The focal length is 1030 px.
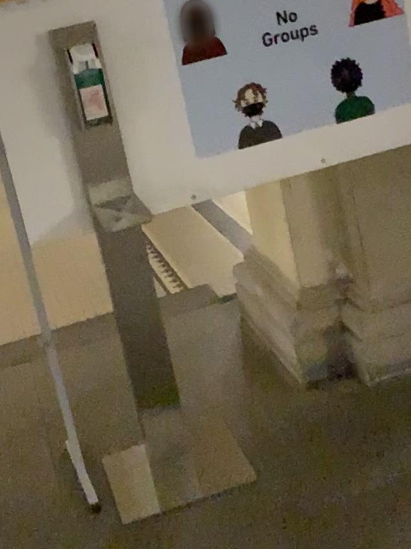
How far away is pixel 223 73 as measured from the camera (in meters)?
2.99

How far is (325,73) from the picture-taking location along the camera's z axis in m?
3.08

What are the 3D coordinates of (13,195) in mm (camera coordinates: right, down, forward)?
(-539, -222, 2902)

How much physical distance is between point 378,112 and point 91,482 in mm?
1410

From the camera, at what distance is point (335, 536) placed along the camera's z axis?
2.68 m

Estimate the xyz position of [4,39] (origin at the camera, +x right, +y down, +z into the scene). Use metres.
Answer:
(-0.55, -0.64, 2.78)

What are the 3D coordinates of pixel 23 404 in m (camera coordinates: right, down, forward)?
(-0.65, 0.46, 3.80)

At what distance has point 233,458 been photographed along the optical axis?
313cm

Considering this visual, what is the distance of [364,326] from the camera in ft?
11.0

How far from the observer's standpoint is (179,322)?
4.16 meters

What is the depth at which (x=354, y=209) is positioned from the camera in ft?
11.0

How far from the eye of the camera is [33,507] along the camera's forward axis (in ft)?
10.3

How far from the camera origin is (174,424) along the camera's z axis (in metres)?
3.40

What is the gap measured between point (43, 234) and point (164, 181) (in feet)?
1.26
